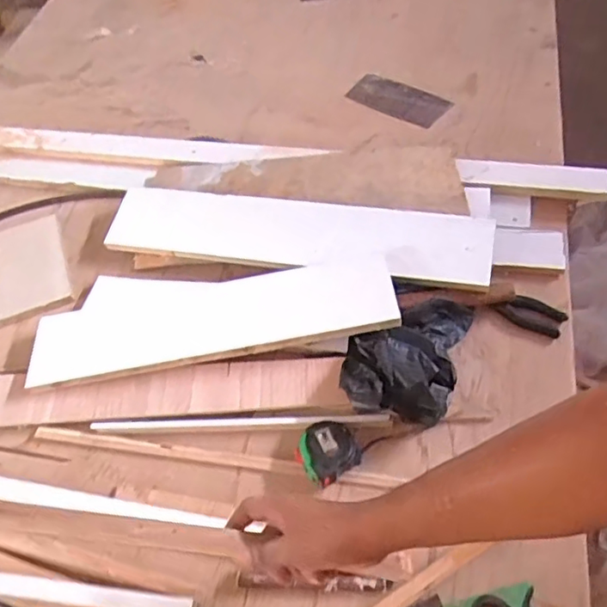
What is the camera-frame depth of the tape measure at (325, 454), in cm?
72.4
